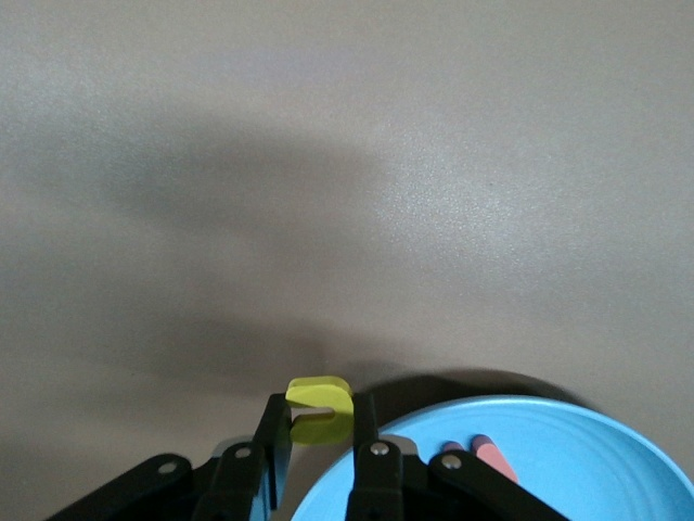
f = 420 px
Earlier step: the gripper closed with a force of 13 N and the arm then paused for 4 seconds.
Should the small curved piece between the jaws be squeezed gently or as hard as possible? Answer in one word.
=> Gently
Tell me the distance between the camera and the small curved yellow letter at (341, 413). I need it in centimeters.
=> 14.6
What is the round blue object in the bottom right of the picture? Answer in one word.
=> Plate
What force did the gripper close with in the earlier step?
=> The gripper closed with a force of 13 N.
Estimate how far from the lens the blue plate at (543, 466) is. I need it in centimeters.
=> 19.8
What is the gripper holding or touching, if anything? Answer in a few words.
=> A small curved yellow piece
